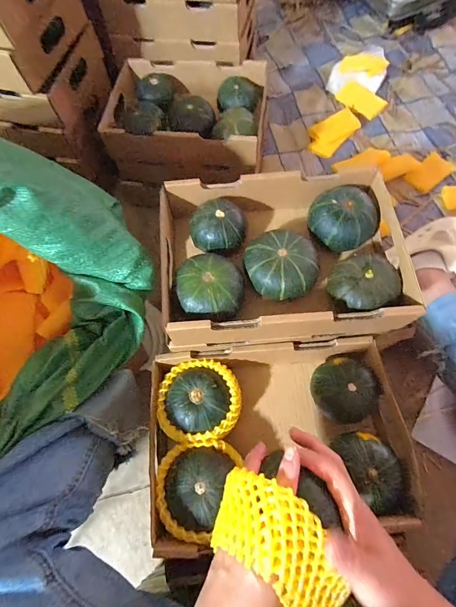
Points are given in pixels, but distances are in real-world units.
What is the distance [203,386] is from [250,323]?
116mm

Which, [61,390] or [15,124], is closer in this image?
[61,390]

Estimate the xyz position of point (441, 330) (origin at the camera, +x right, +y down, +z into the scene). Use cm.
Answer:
(32.8, 4.1, 50.3)

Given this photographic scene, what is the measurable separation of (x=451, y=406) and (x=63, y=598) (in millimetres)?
627

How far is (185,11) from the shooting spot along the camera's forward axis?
2.173ft

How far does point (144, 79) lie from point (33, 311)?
51.1 cm

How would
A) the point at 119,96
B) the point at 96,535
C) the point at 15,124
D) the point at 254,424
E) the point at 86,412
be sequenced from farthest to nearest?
the point at 119,96 > the point at 15,124 > the point at 96,535 > the point at 254,424 > the point at 86,412

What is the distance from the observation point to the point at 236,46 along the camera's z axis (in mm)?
688

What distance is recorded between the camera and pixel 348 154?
2.701 feet

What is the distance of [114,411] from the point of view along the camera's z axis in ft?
1.43

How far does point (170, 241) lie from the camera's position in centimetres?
46.6

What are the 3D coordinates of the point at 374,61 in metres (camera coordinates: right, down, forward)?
(0.389, -0.643, 0.871)

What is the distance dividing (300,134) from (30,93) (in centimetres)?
60.1

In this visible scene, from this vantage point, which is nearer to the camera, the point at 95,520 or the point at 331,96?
the point at 95,520

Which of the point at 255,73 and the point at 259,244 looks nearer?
the point at 259,244

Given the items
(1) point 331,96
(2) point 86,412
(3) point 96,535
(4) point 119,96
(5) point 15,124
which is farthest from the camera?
(1) point 331,96

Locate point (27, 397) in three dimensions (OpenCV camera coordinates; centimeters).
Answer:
(-24.8, 11.6, 40.6)

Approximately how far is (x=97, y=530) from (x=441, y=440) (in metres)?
0.61

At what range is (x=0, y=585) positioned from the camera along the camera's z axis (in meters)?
0.26

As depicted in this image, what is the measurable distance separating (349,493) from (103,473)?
0.30 meters

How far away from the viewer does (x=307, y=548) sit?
23.9 centimetres

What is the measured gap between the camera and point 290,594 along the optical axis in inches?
9.14

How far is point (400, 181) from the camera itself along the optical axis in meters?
0.76
